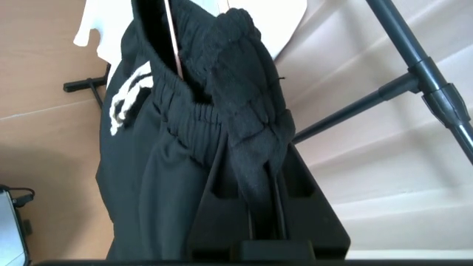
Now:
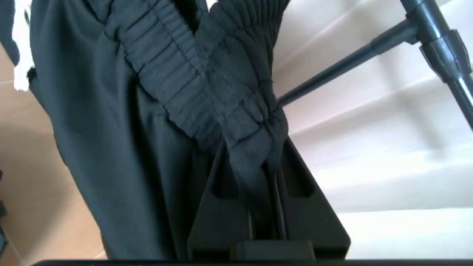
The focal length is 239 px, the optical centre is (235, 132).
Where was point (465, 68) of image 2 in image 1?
[463, 116]
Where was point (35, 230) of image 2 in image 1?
[55, 251]
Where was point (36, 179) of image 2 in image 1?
[62, 200]
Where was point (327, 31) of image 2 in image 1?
[339, 73]
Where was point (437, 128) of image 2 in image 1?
[450, 167]
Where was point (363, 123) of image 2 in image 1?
[377, 159]
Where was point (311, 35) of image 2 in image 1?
[325, 76]
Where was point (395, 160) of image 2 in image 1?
[410, 197]
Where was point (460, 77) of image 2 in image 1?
[460, 124]
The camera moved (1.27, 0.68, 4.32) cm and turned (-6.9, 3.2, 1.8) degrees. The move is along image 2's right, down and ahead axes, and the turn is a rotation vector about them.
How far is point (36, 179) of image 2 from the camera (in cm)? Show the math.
In image 1: (62, 200)
Lens distortion: small
Without the rotation = (62, 200) rotated by (6.9, -3.2, -1.8) degrees = (48, 178)
Disparity in x = 48 − 36 = 12 px
Pixels from centre = 48 − 235 = -187 px
Depth = (focal length × move right − pixels from centre × move ahead) / disparity = (239 × 1.27 − (-187) × 4.32) / 12 = (303.53 − (-807.84)) / 12 = 1111.37 / 12 = 92.6 cm
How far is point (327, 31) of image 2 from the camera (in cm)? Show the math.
In image 1: (339, 73)
Lens distortion: small
Without the rotation = (339, 73) rotated by (6.9, -3.2, -1.8) degrees = (325, 40)
Disparity in y = 40 − 31 = 9 px, too small to triangulate
Estimated depth ≈ 58.0 cm
